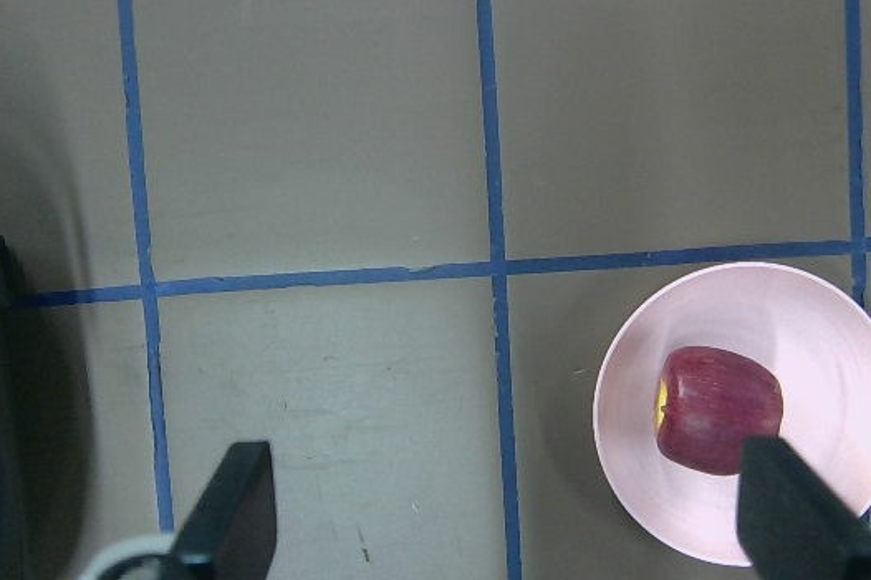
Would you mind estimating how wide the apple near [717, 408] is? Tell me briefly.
Something like 6.5 centimetres.
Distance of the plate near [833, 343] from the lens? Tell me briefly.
Estimated at 51.2 centimetres.
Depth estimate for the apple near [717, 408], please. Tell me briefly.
Roughly 44.8 centimetres from the viewpoint.
